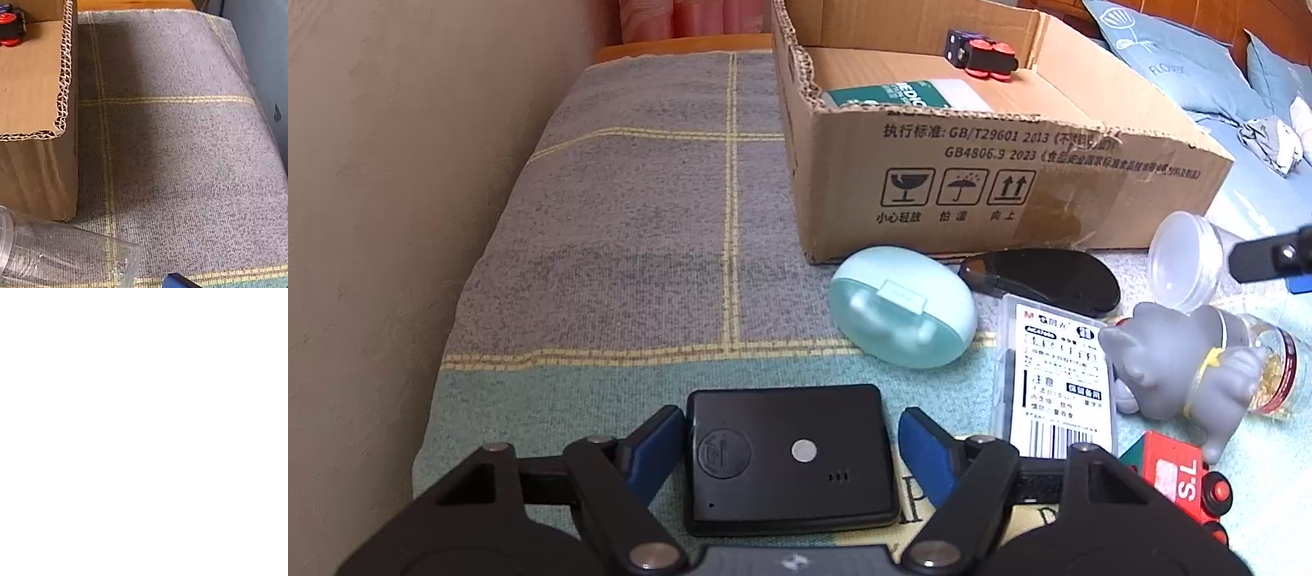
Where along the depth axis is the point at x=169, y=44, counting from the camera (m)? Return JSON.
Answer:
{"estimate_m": 0.36}
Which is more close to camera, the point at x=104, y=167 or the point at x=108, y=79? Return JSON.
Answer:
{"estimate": "point at x=104, y=167"}
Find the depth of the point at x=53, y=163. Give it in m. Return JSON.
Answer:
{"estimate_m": 0.17}
